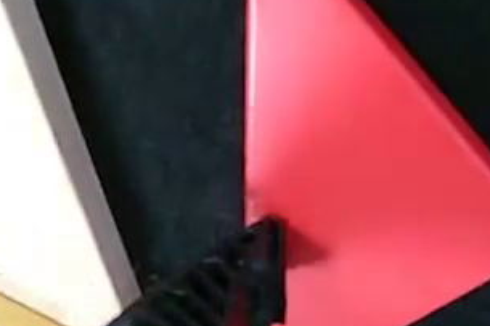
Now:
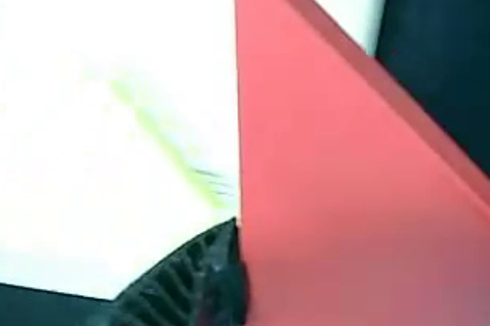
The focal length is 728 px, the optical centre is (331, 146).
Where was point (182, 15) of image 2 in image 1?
out of view
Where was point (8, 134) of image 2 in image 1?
out of view
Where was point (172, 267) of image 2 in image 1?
on the gripper
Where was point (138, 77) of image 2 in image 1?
out of view
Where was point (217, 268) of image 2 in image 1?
on the gripper
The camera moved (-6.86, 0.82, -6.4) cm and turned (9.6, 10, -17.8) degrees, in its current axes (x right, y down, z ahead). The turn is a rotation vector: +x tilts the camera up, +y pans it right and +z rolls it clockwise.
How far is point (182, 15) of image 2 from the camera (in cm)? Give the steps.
Match in image 1: out of view, so can't triangulate
Estimated depth ≈ 16.6 cm
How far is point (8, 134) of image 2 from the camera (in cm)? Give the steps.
Match in image 1: out of view, so can't triangulate
Estimated depth ≈ 17.5 cm
